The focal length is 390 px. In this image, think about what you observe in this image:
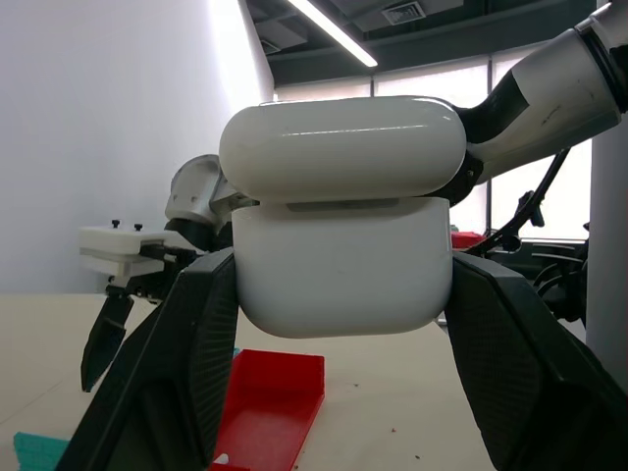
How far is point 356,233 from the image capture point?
0.085m

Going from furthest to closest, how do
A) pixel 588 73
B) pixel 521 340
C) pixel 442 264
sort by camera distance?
pixel 588 73
pixel 442 264
pixel 521 340

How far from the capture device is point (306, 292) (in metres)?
0.085

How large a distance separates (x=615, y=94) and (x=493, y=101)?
0.073 metres

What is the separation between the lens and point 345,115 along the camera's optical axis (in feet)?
0.248

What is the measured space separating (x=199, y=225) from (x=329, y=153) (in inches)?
10.52

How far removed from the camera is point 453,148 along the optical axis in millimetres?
76

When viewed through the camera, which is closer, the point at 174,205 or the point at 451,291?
the point at 451,291

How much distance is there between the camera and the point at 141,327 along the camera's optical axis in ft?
0.224

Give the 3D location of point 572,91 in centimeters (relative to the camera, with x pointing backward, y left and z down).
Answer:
(-24.9, -16.9, -9.5)

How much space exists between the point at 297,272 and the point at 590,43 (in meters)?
0.273

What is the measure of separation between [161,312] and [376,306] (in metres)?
0.044

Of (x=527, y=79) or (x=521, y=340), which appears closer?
(x=521, y=340)

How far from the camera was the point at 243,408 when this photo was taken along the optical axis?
335 mm

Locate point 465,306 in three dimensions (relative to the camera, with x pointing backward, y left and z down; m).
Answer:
(-0.083, -0.033, 0.015)

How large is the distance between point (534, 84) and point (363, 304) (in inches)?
10.01

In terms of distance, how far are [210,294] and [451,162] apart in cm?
5.3

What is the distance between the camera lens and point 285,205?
86 millimetres

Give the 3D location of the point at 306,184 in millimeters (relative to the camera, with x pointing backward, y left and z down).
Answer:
(-78, 2, -10)

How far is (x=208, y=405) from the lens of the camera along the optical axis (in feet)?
0.224

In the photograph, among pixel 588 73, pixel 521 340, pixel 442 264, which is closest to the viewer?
pixel 521 340

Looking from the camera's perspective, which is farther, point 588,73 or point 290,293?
point 588,73

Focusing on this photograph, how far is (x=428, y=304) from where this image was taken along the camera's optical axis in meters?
0.084
